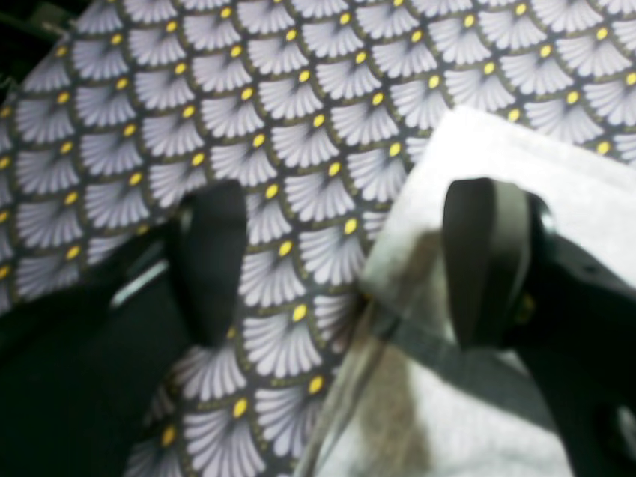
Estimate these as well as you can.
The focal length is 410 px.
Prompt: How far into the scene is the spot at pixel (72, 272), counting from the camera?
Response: From the viewpoint of this photo, the spot at pixel (72, 272) is 17.7 cm away.

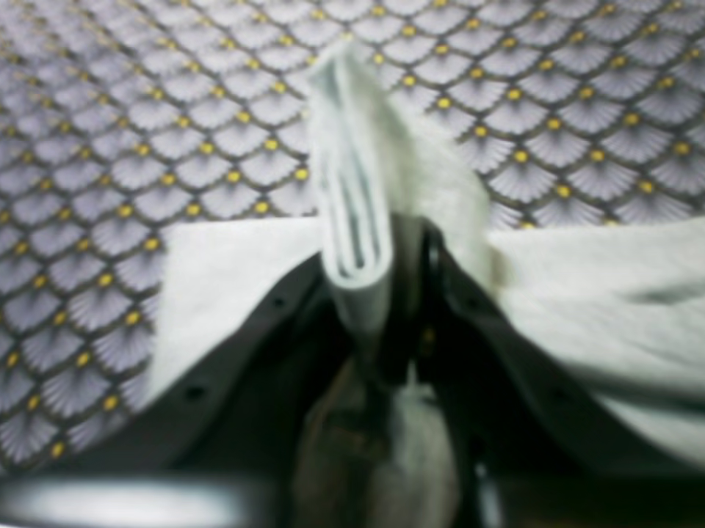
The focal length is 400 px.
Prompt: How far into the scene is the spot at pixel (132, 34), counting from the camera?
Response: From the viewpoint of this photo, the spot at pixel (132, 34) is 26.8 cm away.

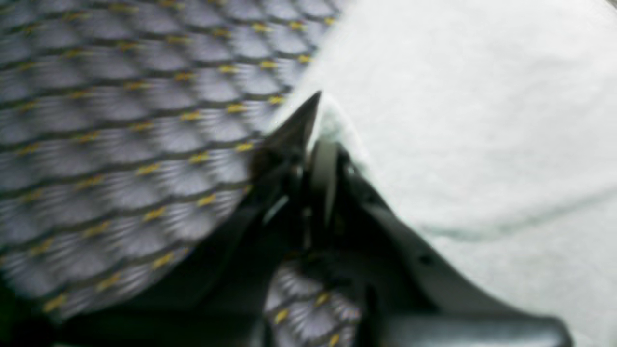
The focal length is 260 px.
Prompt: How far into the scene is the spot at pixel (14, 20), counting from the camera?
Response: From the viewpoint of this photo, the spot at pixel (14, 20) is 15.0 cm away.

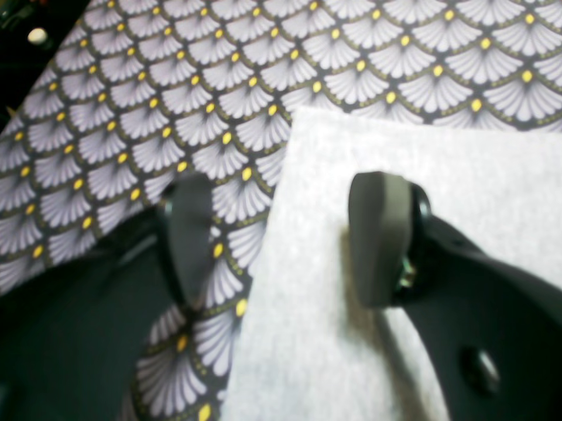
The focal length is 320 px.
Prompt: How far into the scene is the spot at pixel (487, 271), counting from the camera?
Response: From the viewpoint of this photo, the spot at pixel (487, 271) is 6.4 cm away.

